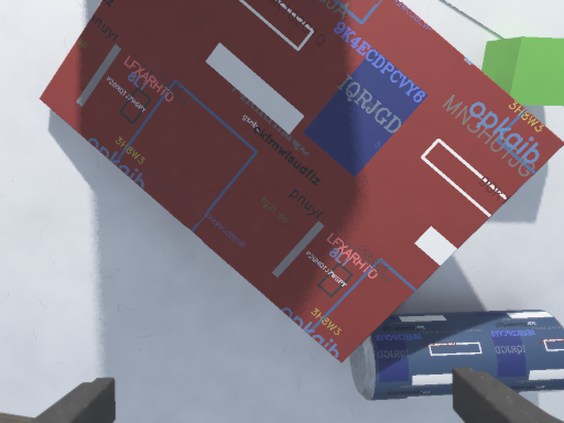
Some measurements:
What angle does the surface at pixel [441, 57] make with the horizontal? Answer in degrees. 15 degrees
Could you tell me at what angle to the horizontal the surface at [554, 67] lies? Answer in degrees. 0 degrees
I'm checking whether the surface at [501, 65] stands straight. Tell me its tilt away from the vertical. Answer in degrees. 0 degrees
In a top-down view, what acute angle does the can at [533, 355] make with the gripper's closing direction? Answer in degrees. 1 degree
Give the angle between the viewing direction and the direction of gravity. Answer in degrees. 19 degrees
